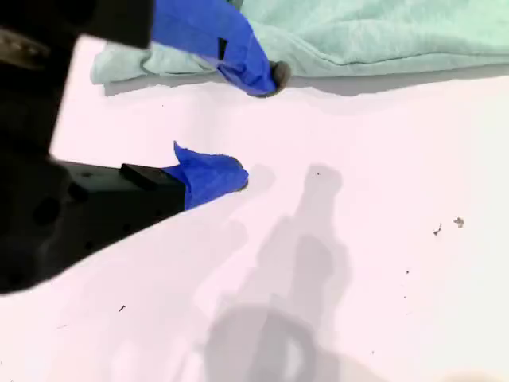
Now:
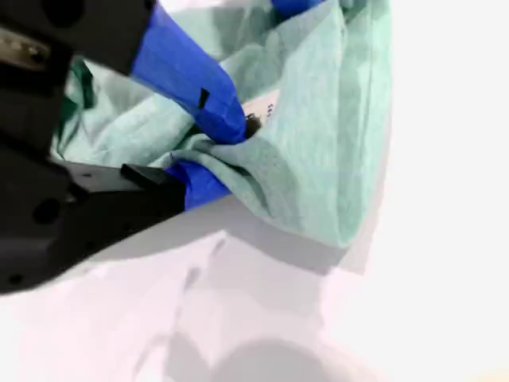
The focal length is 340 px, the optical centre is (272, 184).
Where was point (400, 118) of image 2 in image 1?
out of view
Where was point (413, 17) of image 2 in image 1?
out of view
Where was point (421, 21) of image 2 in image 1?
out of view
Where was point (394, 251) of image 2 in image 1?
out of view
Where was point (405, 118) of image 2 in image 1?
out of view
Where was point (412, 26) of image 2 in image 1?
out of view
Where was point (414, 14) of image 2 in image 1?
out of view
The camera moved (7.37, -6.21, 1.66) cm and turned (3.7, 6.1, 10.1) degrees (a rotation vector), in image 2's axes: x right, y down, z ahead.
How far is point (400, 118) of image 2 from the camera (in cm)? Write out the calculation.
Match in image 1: out of view, so can't triangulate
Depth ≈ 12.9 cm
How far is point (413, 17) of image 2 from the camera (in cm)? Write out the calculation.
Match in image 1: out of view, so can't triangulate
Depth ≈ 14.3 cm
